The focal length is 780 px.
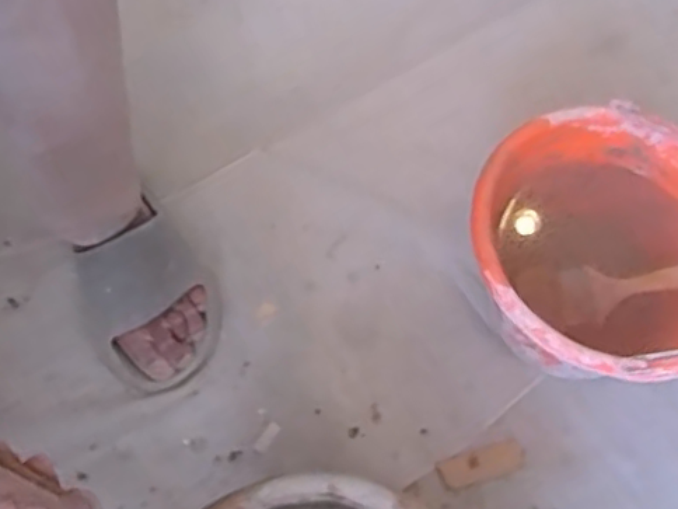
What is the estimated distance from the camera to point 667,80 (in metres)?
0.895

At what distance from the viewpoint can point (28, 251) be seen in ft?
2.593

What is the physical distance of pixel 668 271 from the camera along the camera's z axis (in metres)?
0.677

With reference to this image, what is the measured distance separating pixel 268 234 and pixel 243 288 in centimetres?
6.4

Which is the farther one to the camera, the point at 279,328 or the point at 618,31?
the point at 618,31

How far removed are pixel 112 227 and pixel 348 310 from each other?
237mm

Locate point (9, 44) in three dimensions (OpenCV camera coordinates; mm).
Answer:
(-189, -121, 448)

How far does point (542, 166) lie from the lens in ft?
2.472

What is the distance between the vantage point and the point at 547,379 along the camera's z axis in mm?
727

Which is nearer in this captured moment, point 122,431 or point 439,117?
point 122,431

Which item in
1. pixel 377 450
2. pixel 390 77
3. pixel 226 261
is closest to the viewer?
pixel 377 450

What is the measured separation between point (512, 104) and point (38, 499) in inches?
25.48

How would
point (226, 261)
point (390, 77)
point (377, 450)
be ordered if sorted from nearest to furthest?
point (377, 450) < point (226, 261) < point (390, 77)

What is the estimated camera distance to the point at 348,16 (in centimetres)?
93.3

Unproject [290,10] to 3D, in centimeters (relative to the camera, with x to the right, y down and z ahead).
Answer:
(-5.9, -29.5, 94.1)

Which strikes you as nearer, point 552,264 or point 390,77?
point 552,264

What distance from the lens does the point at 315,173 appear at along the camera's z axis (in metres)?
0.836

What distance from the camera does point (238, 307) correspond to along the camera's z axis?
76.9 centimetres

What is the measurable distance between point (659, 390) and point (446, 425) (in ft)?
0.660

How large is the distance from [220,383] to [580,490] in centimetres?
33.9

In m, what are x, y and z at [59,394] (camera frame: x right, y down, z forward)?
(-0.260, 0.130, 0.729)

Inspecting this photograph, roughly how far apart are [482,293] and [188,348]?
0.291 metres

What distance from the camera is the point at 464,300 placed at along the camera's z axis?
0.772 metres
